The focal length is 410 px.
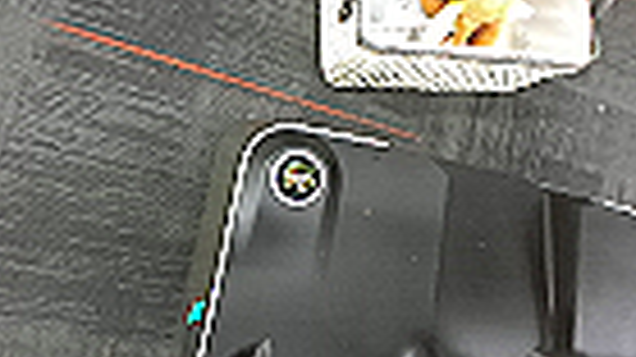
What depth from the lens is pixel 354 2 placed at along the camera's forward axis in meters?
0.55

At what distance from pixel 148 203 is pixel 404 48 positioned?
435mm

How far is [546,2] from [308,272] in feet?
2.04

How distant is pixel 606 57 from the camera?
0.88 meters

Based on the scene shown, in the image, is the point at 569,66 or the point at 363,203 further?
the point at 569,66

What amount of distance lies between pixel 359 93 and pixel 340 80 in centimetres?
5.8

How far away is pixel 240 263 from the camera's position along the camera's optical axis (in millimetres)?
382

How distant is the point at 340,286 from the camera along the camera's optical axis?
0.41 m

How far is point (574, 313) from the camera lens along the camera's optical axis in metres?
0.49

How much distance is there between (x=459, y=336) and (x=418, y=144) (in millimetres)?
378

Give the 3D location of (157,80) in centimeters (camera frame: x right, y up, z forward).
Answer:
(-24.3, 14.9, 62.8)

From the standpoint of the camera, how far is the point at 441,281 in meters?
0.47

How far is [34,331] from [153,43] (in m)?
0.45

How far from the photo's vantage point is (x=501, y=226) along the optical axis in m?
0.52

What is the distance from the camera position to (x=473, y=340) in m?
0.47

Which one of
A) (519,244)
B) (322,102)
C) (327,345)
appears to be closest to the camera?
(327,345)

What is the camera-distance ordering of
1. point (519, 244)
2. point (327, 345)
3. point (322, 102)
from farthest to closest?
point (322, 102) → point (519, 244) → point (327, 345)

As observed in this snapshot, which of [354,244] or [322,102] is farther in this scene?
[322,102]

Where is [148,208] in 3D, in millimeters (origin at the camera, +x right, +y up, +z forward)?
(-256, -45, 621)

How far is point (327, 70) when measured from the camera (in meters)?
0.67

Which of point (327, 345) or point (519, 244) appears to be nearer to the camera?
point (327, 345)

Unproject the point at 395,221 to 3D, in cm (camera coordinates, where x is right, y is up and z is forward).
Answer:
(8.3, -4.6, 43.5)

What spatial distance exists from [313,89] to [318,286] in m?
0.39
